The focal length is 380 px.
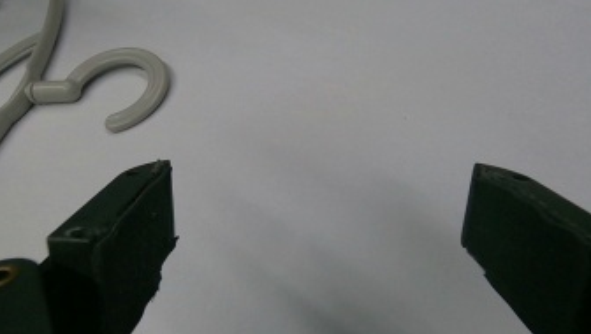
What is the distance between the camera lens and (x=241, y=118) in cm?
20.2

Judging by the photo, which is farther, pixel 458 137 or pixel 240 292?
pixel 458 137

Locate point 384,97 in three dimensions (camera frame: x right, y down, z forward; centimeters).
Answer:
(4.7, -3.7, 20.5)

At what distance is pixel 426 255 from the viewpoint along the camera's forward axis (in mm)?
152

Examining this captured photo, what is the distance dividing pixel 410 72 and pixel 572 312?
0.167 metres

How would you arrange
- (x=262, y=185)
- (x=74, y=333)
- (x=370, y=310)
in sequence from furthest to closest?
1. (x=262, y=185)
2. (x=370, y=310)
3. (x=74, y=333)

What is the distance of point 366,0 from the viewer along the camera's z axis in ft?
0.852

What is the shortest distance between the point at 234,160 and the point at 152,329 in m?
0.081

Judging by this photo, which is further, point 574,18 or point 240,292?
point 574,18

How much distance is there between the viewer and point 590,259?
6.4 centimetres

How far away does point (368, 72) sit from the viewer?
21.7 cm

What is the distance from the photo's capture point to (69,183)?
0.184 metres

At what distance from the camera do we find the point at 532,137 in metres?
0.183

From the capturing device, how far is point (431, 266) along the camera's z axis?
0.150 metres

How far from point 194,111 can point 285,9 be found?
0.106 m

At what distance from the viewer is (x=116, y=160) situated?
0.624ft

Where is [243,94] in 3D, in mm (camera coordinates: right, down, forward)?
(-29, -41, 213)

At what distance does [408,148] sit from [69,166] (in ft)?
0.559

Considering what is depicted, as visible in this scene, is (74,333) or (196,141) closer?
(74,333)

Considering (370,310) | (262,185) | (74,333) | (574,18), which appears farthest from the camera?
(574,18)

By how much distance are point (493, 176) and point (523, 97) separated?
0.447ft

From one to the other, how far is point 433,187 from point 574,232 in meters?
0.105

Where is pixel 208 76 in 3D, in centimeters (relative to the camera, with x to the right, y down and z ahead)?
(-5.2, -5.4, 22.4)
